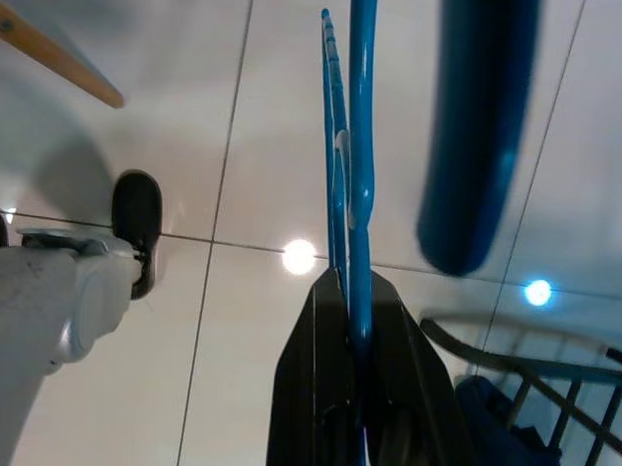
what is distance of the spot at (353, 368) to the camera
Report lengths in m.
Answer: ~0.069 m
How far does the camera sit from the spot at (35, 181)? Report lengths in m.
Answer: ~0.581 m
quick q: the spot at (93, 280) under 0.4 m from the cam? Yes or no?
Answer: Yes
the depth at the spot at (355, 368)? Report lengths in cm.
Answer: ~7.0 cm
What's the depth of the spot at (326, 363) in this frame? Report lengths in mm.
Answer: ~69 mm
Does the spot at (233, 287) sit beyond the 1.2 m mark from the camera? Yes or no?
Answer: No
